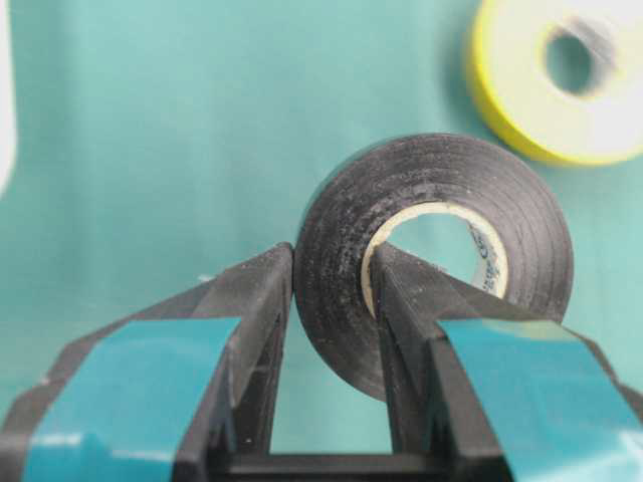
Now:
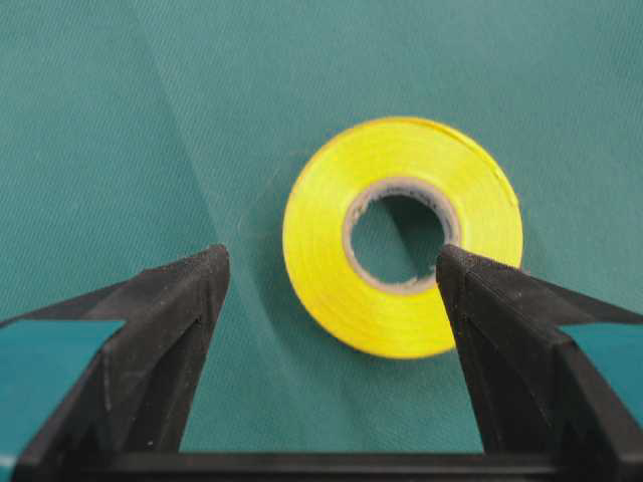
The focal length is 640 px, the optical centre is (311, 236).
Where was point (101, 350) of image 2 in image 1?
on the gripper
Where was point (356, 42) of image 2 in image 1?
out of view
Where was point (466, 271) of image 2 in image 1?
on the gripper
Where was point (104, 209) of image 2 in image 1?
out of view
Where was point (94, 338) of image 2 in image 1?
on the gripper
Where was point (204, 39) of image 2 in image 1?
out of view
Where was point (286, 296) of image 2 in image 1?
[456, 88]
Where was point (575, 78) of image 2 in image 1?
out of view
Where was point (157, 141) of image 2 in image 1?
out of view
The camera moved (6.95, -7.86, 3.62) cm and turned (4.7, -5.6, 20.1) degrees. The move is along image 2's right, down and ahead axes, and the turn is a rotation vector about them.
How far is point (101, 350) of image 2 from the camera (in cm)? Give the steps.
Same point in image 1: it moves with the camera, so can't triangulate
Depth by eye: about 9.6 cm
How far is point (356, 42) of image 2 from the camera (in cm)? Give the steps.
Same point in image 1: out of view, so can't triangulate
Depth by eye: about 22.5 cm
